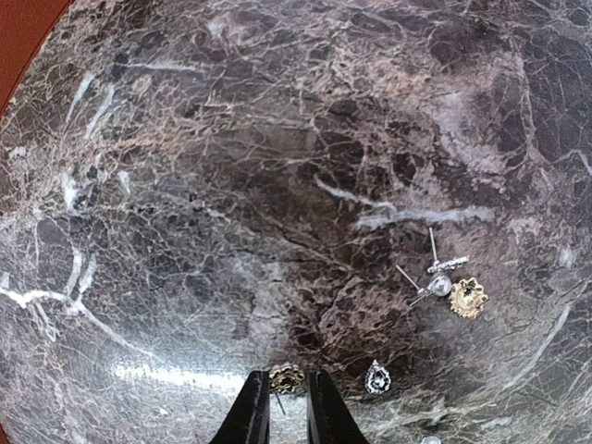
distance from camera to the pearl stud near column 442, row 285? From where the picture was taken, the pearl stud near column 442, row 285 is about 0.089 m away.
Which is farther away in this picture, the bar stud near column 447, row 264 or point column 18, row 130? Of the two, the bar stud near column 447, row 264 and point column 18, row 130, the farther is point column 18, row 130.
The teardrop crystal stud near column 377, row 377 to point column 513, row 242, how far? The actual distance between the teardrop crystal stud near column 377, row 377 and point column 513, row 242 is close to 0.066 m.
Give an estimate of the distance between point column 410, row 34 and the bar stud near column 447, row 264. The Euclidean distance from point column 410, row 34 to the bar stud near column 447, row 264 measures 0.076 m.
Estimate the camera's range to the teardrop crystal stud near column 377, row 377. Measured from the camera, the teardrop crystal stud near column 377, row 377 is 0.097 m away.
